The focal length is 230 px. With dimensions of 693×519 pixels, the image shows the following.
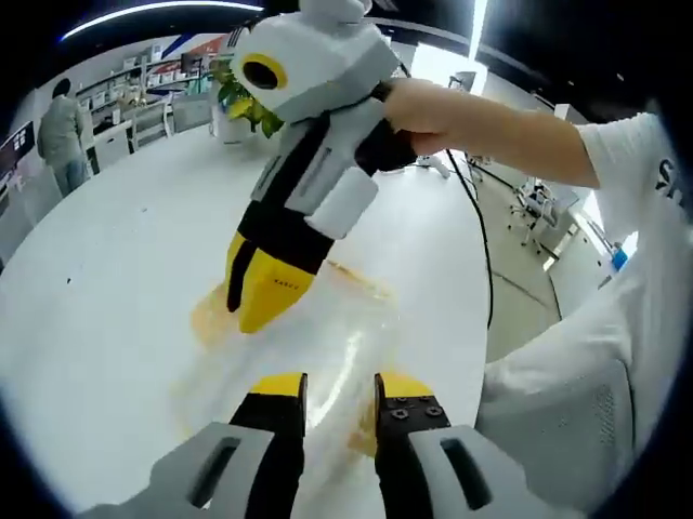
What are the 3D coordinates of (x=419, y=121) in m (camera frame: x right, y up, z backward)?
(0.041, 0.078, -0.100)

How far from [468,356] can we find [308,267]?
0.776 feet

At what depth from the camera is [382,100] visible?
0.303 feet

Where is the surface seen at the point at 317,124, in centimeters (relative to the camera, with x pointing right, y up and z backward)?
(-1.3, 7.0, -9.6)

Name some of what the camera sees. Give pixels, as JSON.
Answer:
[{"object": "clear container", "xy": [314, 346]}]

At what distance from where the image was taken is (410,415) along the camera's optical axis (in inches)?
2.78

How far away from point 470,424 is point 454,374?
0.208 feet

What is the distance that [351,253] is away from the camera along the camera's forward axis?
319 millimetres

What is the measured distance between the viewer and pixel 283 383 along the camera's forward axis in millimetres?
94

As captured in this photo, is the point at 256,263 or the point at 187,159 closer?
the point at 256,263

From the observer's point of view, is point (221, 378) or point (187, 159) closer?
point (221, 378)

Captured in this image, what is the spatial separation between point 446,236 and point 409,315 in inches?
8.56

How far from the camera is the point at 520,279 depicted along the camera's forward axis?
5.490 ft

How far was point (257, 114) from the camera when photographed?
14.93 inches

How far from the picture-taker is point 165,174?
1.360 ft

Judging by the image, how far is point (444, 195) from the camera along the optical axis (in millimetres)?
550

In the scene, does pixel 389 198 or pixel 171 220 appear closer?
pixel 171 220

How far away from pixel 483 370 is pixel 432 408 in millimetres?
210
